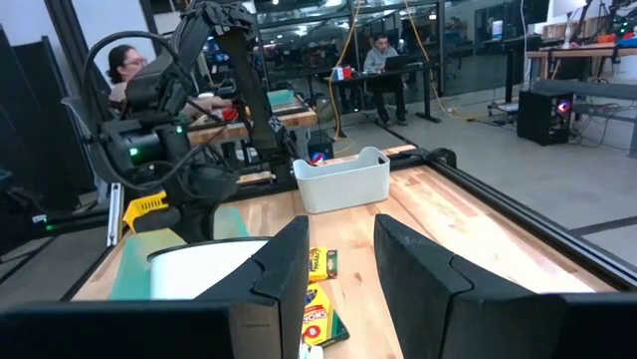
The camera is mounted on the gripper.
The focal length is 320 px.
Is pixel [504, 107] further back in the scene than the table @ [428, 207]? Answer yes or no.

yes

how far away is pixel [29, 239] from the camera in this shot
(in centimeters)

76.5cm

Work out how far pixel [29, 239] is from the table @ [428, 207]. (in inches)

36.0in

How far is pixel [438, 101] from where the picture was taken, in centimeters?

500.7cm

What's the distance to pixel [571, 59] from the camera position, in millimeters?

3311mm

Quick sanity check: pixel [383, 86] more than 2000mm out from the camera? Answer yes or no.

yes

